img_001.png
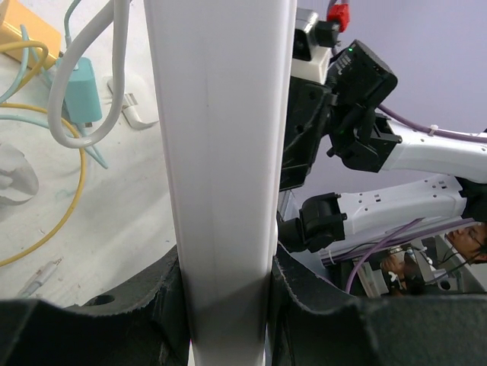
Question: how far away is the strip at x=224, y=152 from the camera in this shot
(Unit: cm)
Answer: 7.2

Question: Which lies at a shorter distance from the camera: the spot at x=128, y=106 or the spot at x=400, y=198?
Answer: spot at x=128, y=106

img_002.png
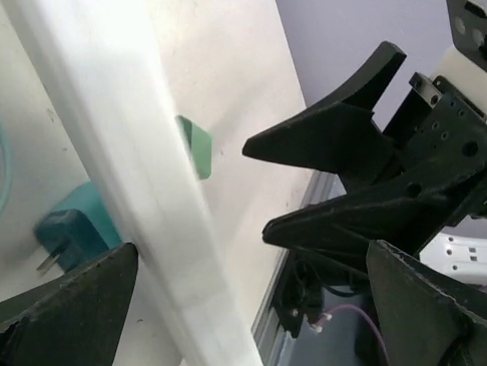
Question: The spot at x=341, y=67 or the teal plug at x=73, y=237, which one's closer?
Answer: teal plug at x=73, y=237

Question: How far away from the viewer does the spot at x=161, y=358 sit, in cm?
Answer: 27.8

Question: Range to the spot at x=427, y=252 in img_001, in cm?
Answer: 87.3

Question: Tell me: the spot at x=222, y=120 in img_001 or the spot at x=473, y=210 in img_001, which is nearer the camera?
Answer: spot at x=222, y=120 in img_001

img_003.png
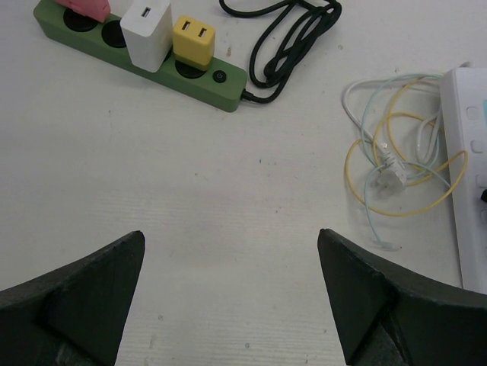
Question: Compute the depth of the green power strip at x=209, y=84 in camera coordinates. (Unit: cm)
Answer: 34.0

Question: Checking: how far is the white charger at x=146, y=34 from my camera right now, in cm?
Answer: 27.7

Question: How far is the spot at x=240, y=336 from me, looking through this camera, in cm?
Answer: 30.3

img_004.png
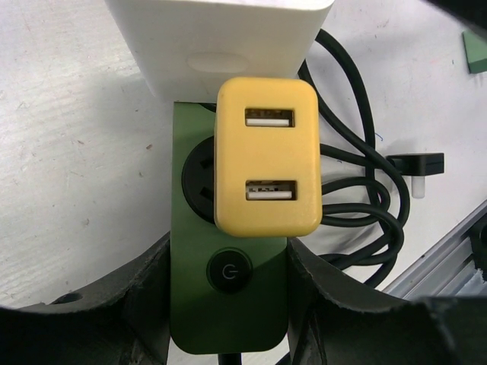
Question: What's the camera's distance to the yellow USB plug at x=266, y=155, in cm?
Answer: 7.1

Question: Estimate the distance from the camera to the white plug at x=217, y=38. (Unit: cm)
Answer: 7.1

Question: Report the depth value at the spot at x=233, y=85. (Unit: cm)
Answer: 7.2

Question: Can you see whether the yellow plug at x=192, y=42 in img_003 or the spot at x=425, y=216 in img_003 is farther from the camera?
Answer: spot at x=425, y=216 in img_003

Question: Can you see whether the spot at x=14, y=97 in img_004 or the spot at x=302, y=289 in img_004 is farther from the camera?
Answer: spot at x=14, y=97 in img_004

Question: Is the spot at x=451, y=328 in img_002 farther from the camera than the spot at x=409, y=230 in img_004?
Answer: No.

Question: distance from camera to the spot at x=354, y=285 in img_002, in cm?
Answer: 46.8

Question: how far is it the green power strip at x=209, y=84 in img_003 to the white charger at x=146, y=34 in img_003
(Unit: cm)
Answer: 8.5

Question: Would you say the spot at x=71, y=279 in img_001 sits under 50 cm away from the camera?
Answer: Yes.

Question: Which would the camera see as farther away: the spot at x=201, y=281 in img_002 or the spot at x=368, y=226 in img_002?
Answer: spot at x=368, y=226 in img_002

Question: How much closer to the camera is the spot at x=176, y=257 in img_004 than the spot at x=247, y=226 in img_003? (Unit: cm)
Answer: 22.6

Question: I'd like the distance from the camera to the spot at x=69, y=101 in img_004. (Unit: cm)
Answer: 14.4

